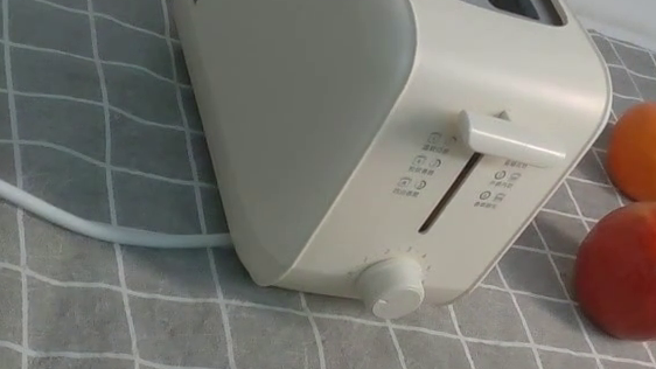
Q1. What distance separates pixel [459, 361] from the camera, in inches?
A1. 22.3 in

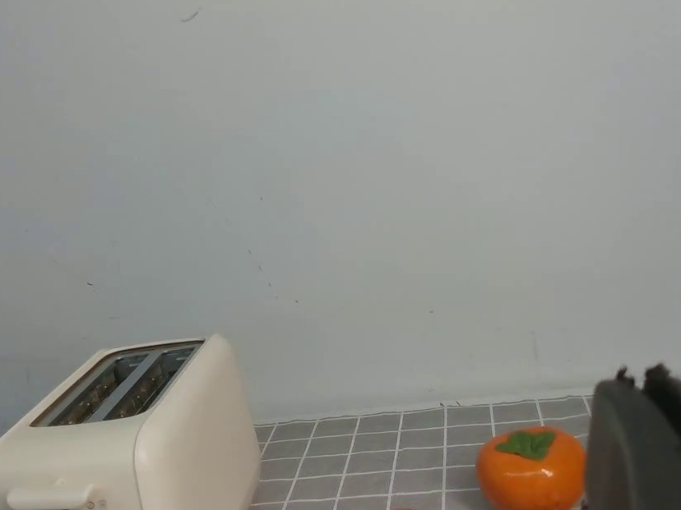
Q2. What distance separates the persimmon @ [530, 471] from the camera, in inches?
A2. 22.4 in

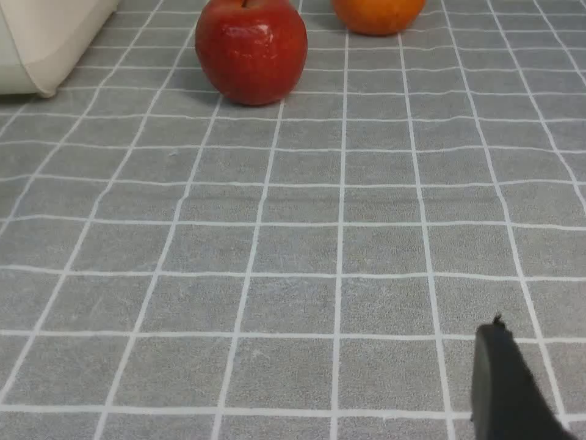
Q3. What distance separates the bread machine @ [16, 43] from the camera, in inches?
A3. 15.3 in

